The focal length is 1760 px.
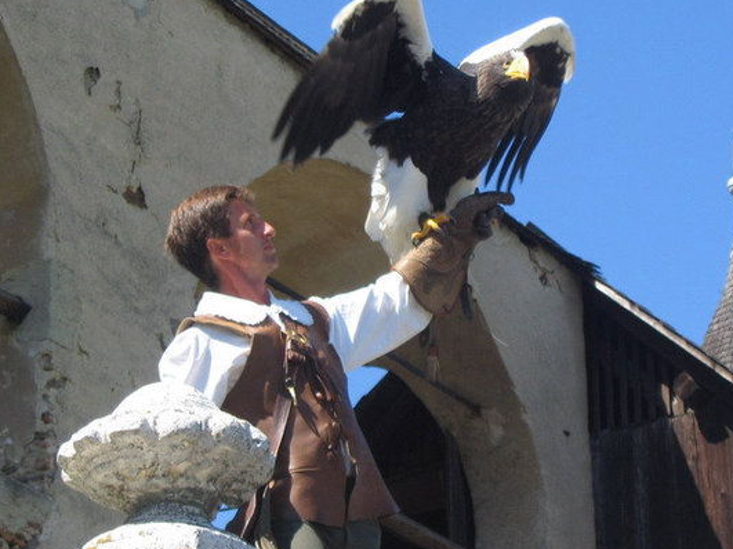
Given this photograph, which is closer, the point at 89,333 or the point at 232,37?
the point at 89,333

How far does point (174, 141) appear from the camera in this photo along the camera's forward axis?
25.9 ft

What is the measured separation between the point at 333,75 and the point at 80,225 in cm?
122

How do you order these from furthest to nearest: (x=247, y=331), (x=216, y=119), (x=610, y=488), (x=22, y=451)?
(x=610, y=488) > (x=216, y=119) > (x=22, y=451) > (x=247, y=331)

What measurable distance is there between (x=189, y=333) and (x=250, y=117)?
4450mm

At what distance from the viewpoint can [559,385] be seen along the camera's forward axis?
399 inches

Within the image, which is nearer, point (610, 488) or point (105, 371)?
point (105, 371)

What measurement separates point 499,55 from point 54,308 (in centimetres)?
244

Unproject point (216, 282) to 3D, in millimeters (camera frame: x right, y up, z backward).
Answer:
(-364, -18, -4275)

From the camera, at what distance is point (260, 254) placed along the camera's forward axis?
4252mm

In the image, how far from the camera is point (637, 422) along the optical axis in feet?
33.3

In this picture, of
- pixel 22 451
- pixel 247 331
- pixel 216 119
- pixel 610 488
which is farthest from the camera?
pixel 610 488

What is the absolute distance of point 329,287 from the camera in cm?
991

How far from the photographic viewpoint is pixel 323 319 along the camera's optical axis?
4270 millimetres

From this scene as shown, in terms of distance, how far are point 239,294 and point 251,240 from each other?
0.44ft

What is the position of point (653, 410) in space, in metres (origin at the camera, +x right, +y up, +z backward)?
(1.65, -0.78, -10.10)

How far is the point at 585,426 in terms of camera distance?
10.3 meters

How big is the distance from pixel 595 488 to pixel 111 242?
12.7ft

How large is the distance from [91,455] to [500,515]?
6.62 meters

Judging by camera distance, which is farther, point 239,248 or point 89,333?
point 89,333

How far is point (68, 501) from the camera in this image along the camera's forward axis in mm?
6596

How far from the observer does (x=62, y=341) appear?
692 cm

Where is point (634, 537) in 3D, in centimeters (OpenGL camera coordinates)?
(149, -146, -979)
